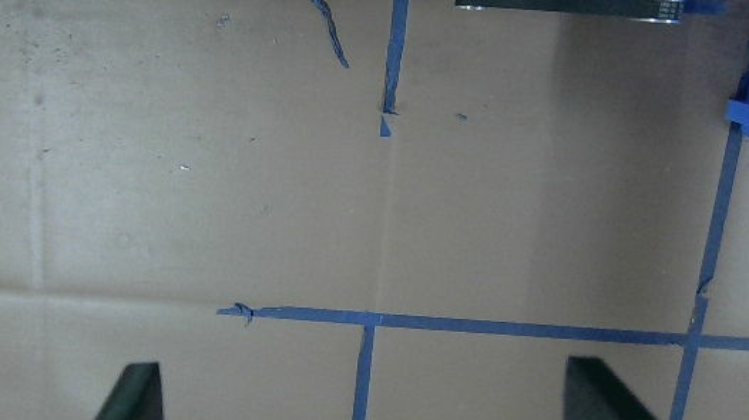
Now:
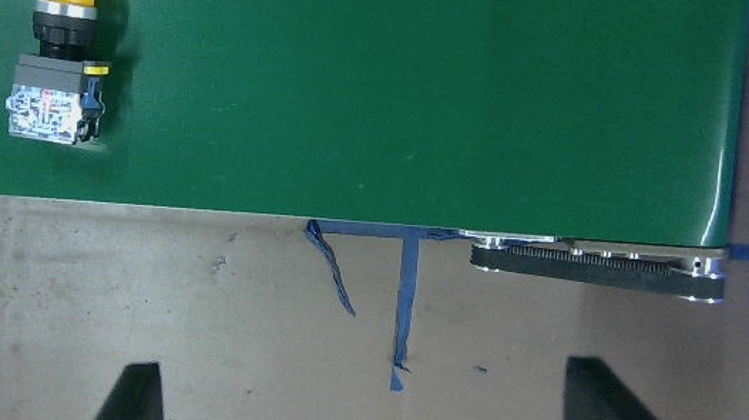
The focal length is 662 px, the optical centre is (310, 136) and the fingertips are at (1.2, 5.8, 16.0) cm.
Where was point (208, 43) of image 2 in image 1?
out of view
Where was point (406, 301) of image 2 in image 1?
[395, 53]
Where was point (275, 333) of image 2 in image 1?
[276, 85]
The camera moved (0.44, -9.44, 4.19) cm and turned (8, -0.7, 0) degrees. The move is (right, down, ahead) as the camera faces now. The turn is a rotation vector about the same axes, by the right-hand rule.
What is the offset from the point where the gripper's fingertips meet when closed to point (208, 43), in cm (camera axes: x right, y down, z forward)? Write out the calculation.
Match in image 1: out of view, so can't triangulate
Depth ~ 33.5 cm
Right of the camera = (x - centre x) * depth / focal length = (208 - 310) * 33.5 / 662 = -5.2 cm
Down from the camera = (y - centre y) * depth / focal length = (43 - 136) * 33.5 / 662 = -4.7 cm
Offset = (right, down, depth) - fingertips = (-5.2, -4.7, 33.5) - (1.2, 5.8, 16.0) = (-6.4, -10.5, 17.5) cm
Between the fingers? no
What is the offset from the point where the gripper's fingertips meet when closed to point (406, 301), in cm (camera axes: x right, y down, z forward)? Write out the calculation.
Match in image 1: (395, 53)
Lens distortion: small
Corrected for the turn = (395, 53) rotated by (-8, 0.7, 0) degrees = (403, 146)
Parallax in y = 146 - 301 = -155 px
Pixels from centre = 146 - 136 = 10 px
Depth = (focal length * move down - pixels from centre * move ahead) / parallax = (662 * (-9.44) - 10 * 4.19) / (-155) = (-6249.28 - 41.9) / (-155) = -6291.18 / (-155) = 40.6 cm
Right of the camera = (x - centre x) * depth / focal length = (406 - 310) * 40.6 / 662 = 5.9 cm
Down from the camera = (y - centre y) * depth / focal length = (301 - 136) * 40.6 / 662 = 10.1 cm
Offset = (right, down, depth) - fingertips = (5.9, 10.1, 40.6) - (1.2, 5.8, 16.0) = (4.7, 4.3, 24.6) cm
Between the fingers? no
